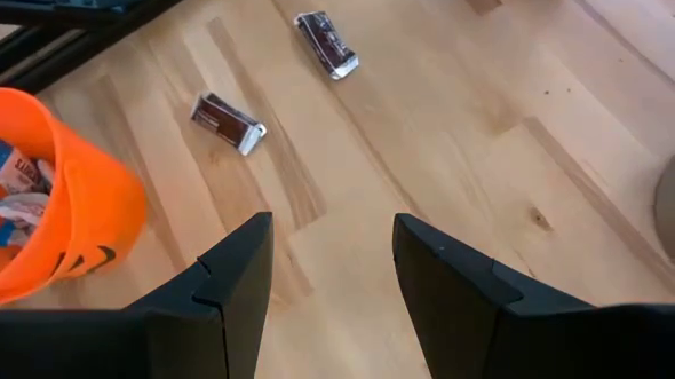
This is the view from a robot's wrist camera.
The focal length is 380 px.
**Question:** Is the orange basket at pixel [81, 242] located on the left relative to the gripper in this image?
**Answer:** Yes.

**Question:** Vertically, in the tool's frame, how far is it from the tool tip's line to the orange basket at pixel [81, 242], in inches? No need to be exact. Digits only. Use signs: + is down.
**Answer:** +3

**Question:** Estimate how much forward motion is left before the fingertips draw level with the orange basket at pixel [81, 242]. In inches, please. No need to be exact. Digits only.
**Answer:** 5

